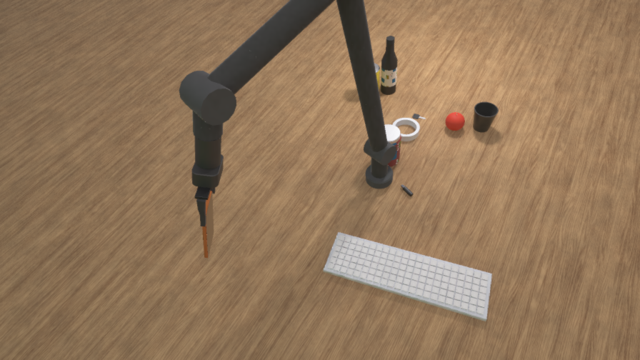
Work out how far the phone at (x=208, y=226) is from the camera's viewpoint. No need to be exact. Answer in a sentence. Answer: I'd estimate 829 millimeters.
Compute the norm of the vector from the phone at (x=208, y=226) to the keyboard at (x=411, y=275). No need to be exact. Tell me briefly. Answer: Estimated: 560 millimeters.
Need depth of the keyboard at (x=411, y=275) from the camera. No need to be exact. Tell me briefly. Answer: Depth: 1069 millimeters.
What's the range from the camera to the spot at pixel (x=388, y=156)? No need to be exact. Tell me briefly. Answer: Around 1175 millimeters.
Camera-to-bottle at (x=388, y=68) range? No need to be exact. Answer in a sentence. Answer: The bottle at (x=388, y=68) sits about 1469 millimeters away.
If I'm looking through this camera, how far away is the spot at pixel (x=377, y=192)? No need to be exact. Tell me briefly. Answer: 1273 millimeters.
